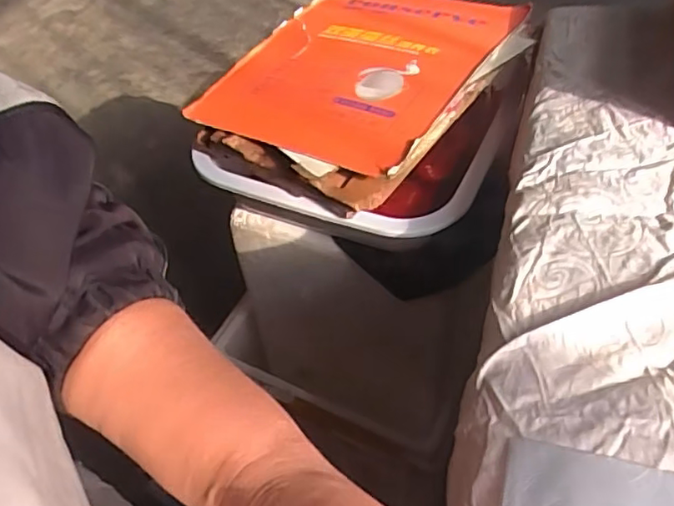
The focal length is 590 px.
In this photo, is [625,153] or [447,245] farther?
[447,245]

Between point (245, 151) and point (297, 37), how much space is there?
0.596ft

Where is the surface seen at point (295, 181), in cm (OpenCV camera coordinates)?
(-3.7, -6.4, 52.9)

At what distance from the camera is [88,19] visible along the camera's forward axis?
1.77 m

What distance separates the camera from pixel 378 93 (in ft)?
1.84

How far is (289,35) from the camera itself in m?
0.66

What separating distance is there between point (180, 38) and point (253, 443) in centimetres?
172.4

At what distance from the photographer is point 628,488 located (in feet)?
0.95

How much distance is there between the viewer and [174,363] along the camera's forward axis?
0.826 ft

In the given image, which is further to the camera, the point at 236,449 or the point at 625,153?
the point at 625,153

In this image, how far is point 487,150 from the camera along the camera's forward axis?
552 millimetres

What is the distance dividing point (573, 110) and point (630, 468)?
1.014 feet

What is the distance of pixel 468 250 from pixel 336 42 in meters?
0.27

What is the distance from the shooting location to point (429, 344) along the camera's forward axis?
64.3 cm

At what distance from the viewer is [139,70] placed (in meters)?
1.60

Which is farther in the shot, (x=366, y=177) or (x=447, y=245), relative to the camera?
(x=447, y=245)

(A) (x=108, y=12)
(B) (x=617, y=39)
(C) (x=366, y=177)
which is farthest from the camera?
(A) (x=108, y=12)

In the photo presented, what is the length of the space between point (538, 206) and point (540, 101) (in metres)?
0.14

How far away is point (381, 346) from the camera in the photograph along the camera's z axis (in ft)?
2.25

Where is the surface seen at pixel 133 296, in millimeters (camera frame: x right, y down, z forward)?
(-96, 20, 277)

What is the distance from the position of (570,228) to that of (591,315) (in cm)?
7.8

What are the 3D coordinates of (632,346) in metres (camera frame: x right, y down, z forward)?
(0.171, 0.054, 0.344)

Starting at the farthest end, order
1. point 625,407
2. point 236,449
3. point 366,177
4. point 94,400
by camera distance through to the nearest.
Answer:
point 366,177 → point 625,407 → point 94,400 → point 236,449
